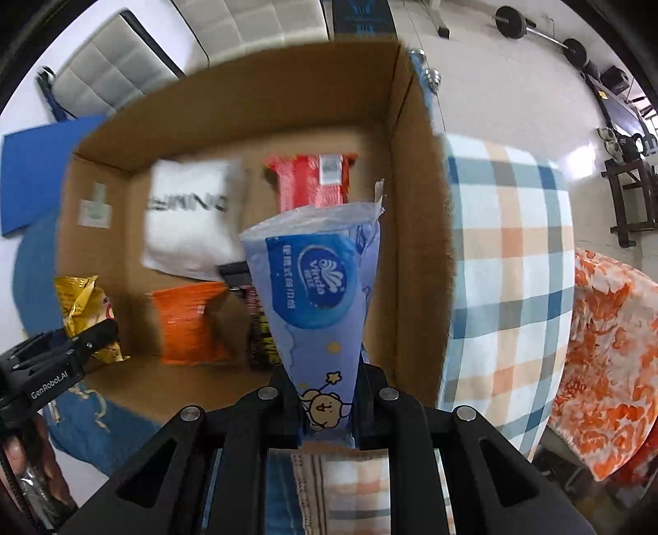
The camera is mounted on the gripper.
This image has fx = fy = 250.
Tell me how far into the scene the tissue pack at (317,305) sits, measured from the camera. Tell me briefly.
Around 57 millimeters.
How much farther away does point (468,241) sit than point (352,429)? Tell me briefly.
About 116 millimeters.
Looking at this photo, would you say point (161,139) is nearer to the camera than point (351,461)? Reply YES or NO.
YES.
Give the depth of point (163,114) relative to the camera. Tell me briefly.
Looks like 136 millimeters.
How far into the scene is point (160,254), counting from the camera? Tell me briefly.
Looks like 180 millimeters.
